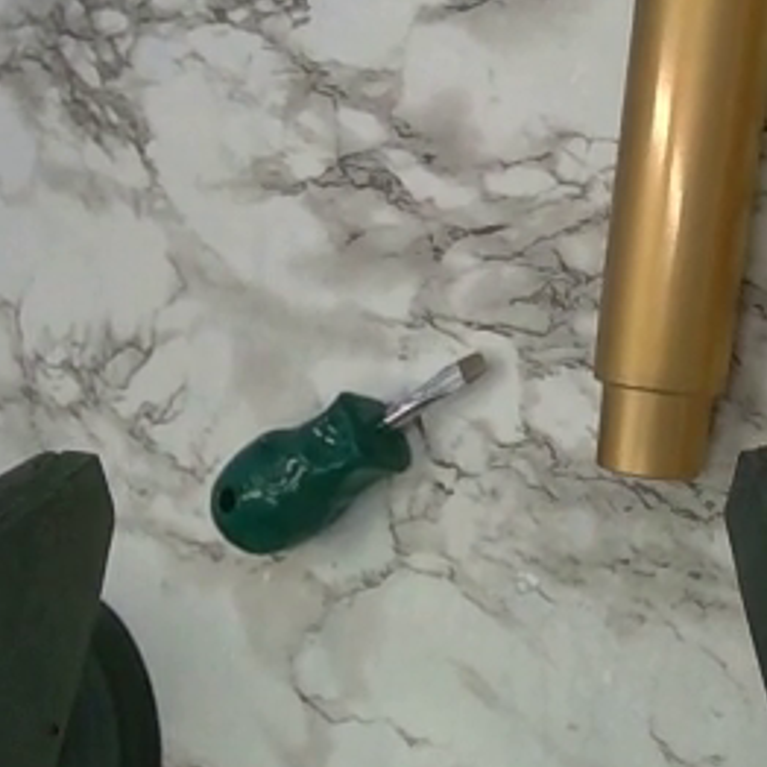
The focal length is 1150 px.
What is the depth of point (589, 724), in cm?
29.1
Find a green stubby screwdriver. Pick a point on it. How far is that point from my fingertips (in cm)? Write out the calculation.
Where the fingertips would meet: at (417, 477), depth ~ 14.9 cm
Green stubby screwdriver: at (291, 481), depth ~ 32.6 cm
Forward = object depth - fingertip depth = 32.6 - 14.9 = 17.7 cm
Right of the fingertips ~ -4.3 cm
Down from the fingertips ~ 2.5 cm
Straight-line distance = sqrt(forward**2 + right**2 + down**2) = sqrt(17.7**2 + (-4.3)**2 + 2.5**2) = 18.4 cm
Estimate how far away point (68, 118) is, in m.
0.468
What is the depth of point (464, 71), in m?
0.338
